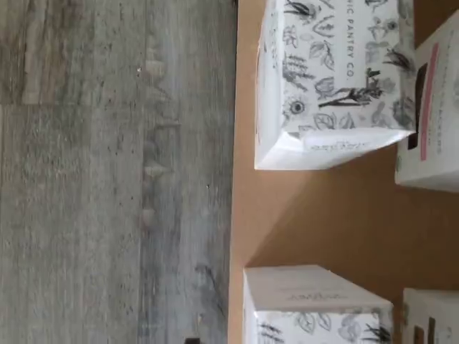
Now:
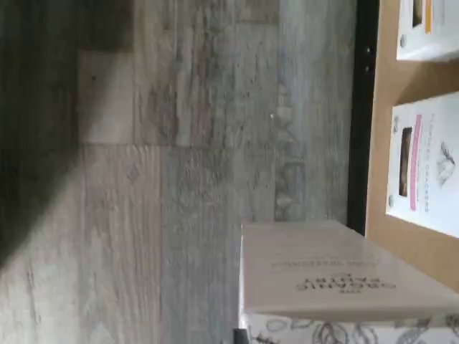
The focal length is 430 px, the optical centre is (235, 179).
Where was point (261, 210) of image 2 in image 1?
[125, 180]
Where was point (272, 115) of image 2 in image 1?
[139, 70]
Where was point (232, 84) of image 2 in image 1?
[92, 34]
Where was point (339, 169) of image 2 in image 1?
[222, 132]
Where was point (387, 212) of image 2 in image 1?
[254, 164]
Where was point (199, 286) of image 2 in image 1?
[45, 274]
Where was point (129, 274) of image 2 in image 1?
out of view
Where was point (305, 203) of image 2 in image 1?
[180, 173]
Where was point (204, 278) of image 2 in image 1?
[52, 264]
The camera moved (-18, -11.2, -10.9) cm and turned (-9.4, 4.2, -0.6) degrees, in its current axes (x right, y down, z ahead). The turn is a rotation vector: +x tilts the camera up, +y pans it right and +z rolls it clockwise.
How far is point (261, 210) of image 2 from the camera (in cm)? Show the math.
Match in image 1: (125, 180)
Lens distortion: small
With the camera's turn undone = (125, 180) rotated by (9.4, -4.2, 0.6) degrees = (89, 107)
Parallax in x = 89 − 261 = -172 px
Pixels from centre = 89 − 235 = -146 px
Depth = (focal length × move right − pixels from centre × move ahead) / parallax = (430 × (-18) − (-146) × (-10.9)) / (-172) = (-7740 − 1591.4) / (-172) = -9331.4 / (-172) = 54.3 cm
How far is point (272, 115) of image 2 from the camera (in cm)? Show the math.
Match in image 1: (139, 70)
Lens distortion: small
With the camera's turn undone = (139, 70) rotated by (9.4, -4.2, 0.6) degrees = (100, -13)
Parallax in x = 100 − 272 = -172 px
Pixels from centre = 100 − 235 = -135 px
Depth = (focal length × move right − pixels from centre × move ahead) / parallax = (430 × (-18) − (-135) × (-10.9)) / (-172) = (-7740 − 1471.5) / (-172) = -9211.5 / (-172) = 53.6 cm
